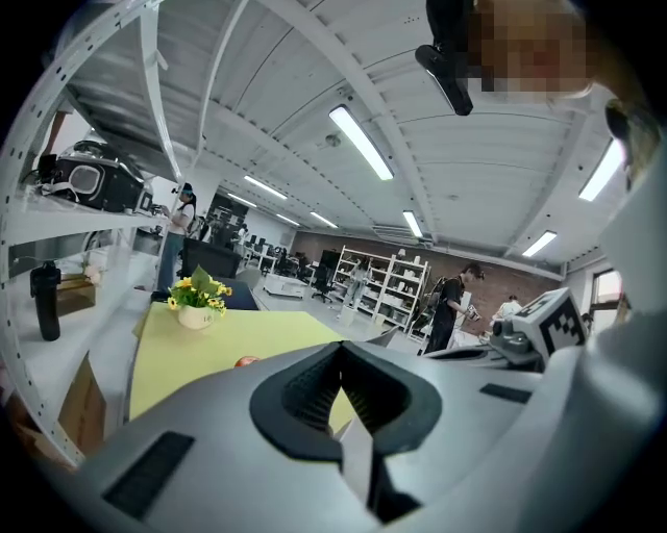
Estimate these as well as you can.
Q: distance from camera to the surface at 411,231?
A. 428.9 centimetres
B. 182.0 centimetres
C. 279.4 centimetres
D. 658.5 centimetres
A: A
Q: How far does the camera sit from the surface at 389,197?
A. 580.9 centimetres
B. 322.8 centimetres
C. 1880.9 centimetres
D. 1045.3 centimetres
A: B
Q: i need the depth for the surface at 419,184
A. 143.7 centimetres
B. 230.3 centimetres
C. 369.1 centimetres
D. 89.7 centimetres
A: B
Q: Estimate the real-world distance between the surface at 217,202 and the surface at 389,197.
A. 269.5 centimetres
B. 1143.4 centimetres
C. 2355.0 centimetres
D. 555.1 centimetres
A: D
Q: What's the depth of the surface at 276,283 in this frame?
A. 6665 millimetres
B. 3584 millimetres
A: B
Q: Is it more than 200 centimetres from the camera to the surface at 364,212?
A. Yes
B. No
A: A
